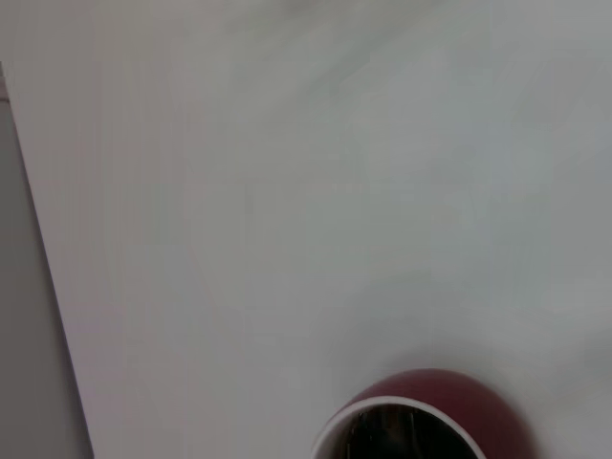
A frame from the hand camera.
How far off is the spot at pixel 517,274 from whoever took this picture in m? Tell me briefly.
0.267m.
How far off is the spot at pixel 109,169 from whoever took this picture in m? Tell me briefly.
0.414m.
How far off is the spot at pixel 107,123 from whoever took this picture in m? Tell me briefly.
0.421m.
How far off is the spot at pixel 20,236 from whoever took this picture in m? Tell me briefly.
0.433m.
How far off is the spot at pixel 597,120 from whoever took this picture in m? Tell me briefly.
0.258m.
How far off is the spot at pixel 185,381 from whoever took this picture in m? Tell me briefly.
0.360m.
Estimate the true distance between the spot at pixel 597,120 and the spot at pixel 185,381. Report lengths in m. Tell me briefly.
I get 0.266m.
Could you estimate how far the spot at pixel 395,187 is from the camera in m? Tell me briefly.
Maybe 0.302m.
